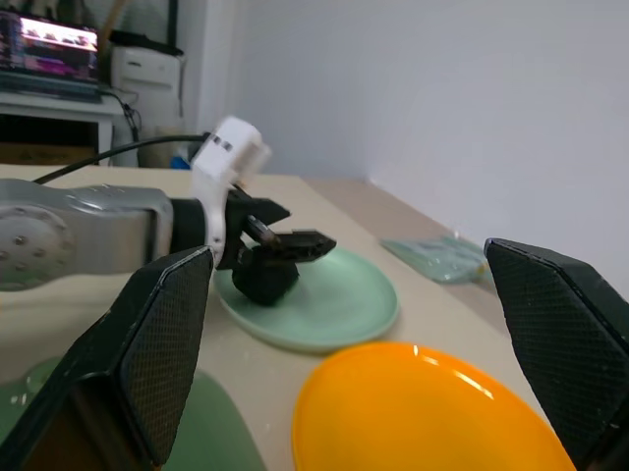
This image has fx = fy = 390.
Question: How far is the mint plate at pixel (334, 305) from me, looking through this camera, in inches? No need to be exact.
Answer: About 16 in from the camera.

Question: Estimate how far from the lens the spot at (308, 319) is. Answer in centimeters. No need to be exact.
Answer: It's about 38 cm away.

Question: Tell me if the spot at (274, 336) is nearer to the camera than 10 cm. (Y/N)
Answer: N

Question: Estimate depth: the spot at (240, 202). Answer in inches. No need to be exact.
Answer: That's 12 in.

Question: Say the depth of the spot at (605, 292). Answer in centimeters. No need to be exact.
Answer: Around 7 cm.

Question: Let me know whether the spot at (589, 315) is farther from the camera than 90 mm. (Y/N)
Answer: N

